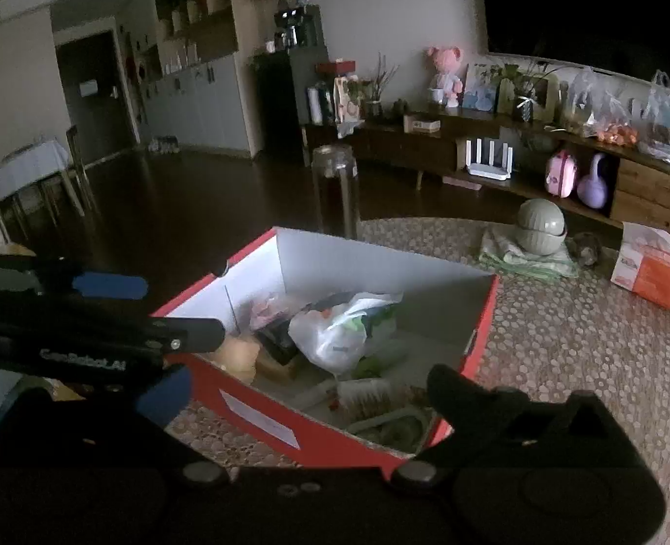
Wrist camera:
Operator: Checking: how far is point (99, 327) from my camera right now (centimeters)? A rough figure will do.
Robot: 12 centimeters.
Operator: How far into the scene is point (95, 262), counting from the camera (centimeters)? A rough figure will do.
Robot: 182 centimeters.
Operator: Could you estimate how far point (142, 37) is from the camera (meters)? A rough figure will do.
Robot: 3.39 meters.
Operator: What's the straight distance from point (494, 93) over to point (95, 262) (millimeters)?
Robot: 2463 millimeters.
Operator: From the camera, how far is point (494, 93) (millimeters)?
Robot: 1686 millimeters.
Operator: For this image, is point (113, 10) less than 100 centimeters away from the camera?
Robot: Nope.
